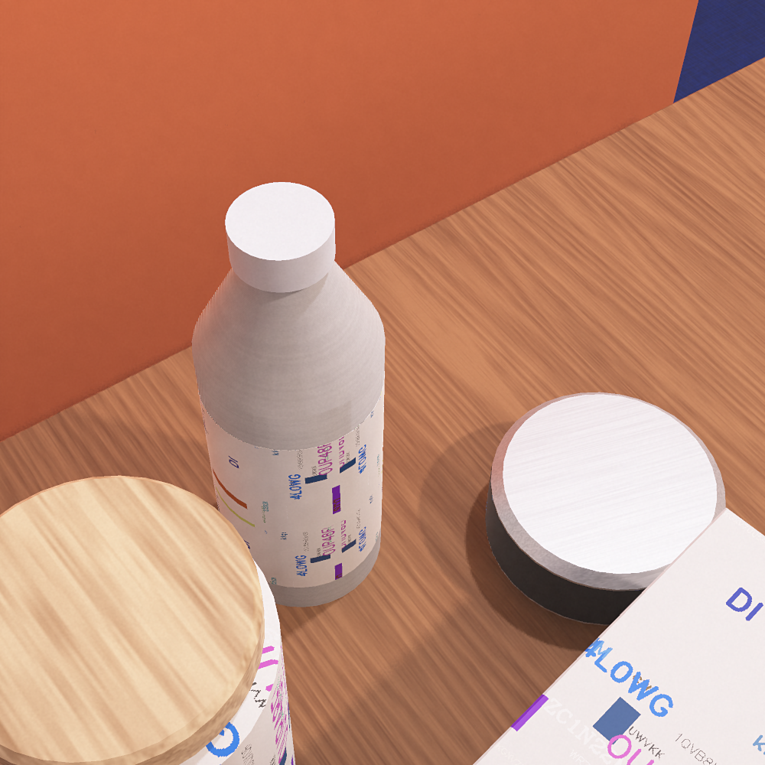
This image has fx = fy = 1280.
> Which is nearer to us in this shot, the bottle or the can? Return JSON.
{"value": "bottle"}
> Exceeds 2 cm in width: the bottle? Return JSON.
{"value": true}
